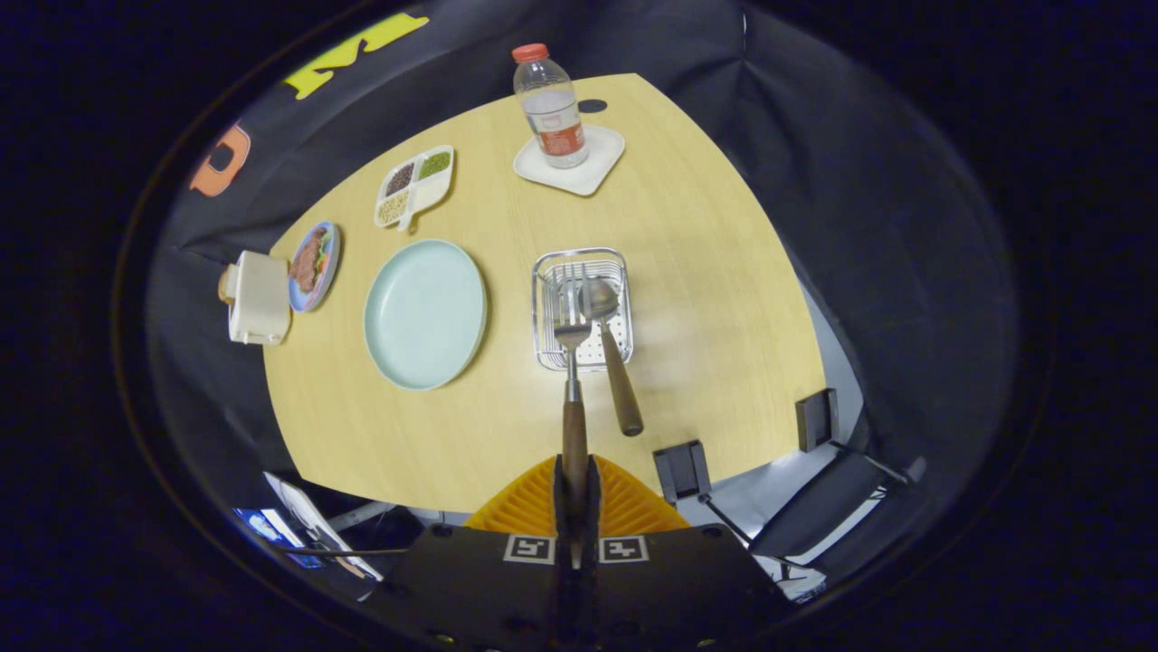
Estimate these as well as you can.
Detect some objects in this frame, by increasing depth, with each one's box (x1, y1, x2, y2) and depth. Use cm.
white divided dish: [514, 124, 625, 197]; 32.6 cm
light blue plate: [364, 239, 487, 390]; 32.9 cm
white divided dish: [374, 145, 455, 230]; 35.1 cm

